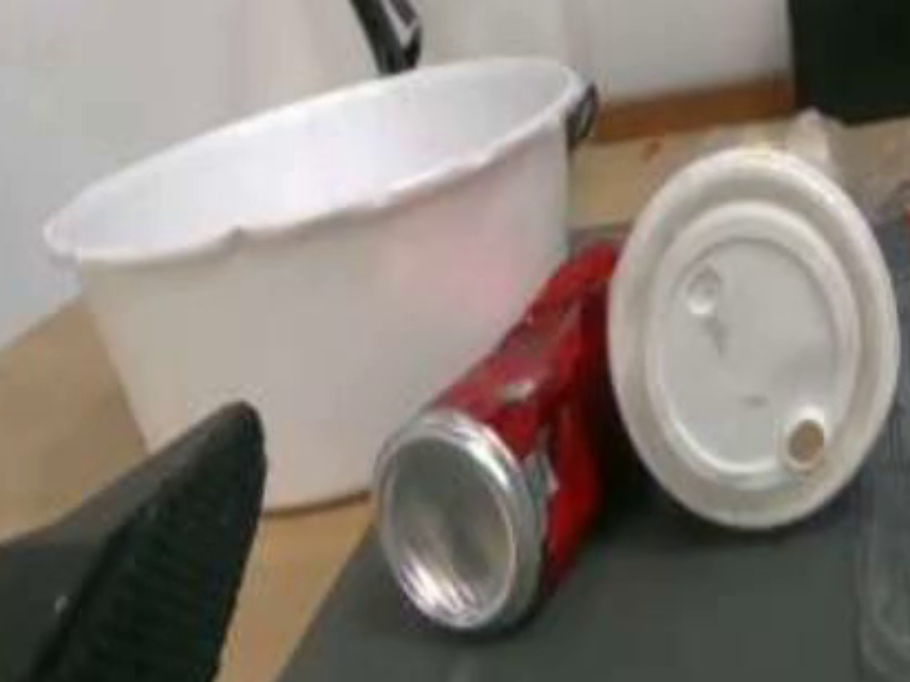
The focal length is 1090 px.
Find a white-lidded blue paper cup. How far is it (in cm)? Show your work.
Position in the image: (749, 332)
Opposite edges: (608, 338), (900, 338)
Apparent size = 900 - 608 = 292 px
Real size ≈ 8.9 cm
Distance from the camera = focal length * real size / apparent size = 1090 * 8.9 / 292 = 33.2 cm
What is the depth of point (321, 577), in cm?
38.1
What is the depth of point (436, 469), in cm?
31.7
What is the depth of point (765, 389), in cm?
33.1
